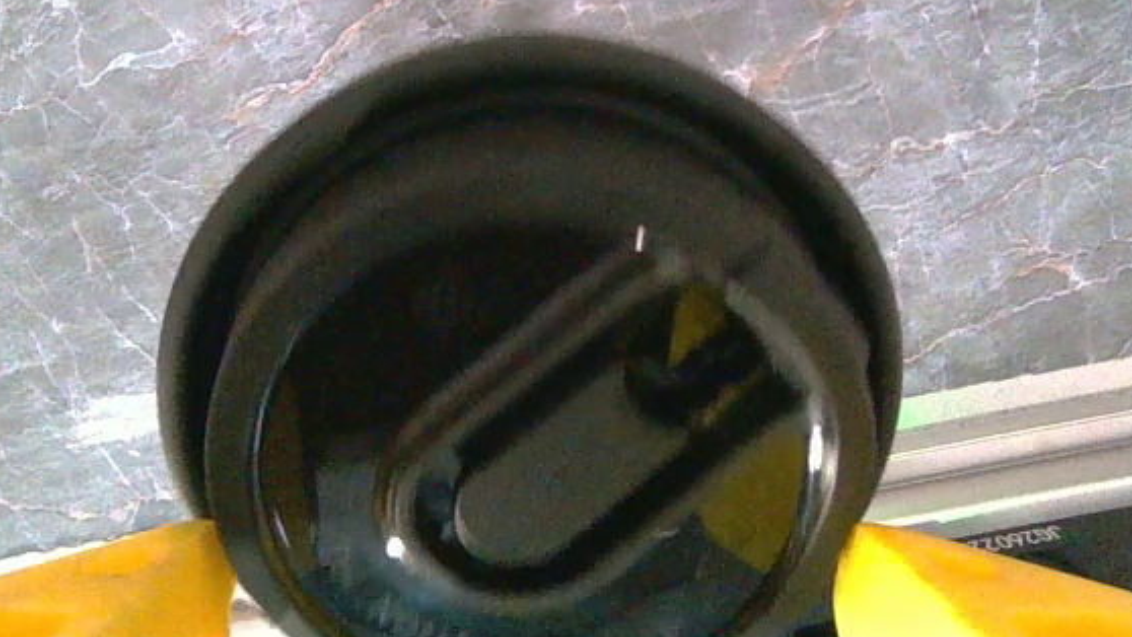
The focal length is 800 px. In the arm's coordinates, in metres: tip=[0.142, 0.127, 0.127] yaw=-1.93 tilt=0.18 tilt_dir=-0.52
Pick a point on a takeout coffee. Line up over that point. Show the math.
Takeout coffee: at (530, 394)
Going straight down, the gripper lands at: (540, 563)
Offset right in the picture ≈ -0.002 m
Offset up in the picture ≈ 0.024 m
Picture right, in the arm's axes = (cos(yaw), sin(yaw)) = (cos(-1.93), sin(-1.93)) = (-0.352, -0.936)
Picture up, in the arm's axes = (-sin(yaw), cos(yaw)) = (0.936, -0.352)
Move = offset right · picture right + offset up · picture up = -0.002 · (-0.352, -0.936) + 0.024 · (0.936, -0.352) = (0.023, -0.007) m
Goal = tip + move = (0.142, 0.127) + (0.023, -0.007) = (0.165, 0.120) m
Length of the move = √(0.023² + (-0.007)²) = 0.024 m
Lined up before moving (within 0.02 m)? 0.024 ≥ 0.02, so no
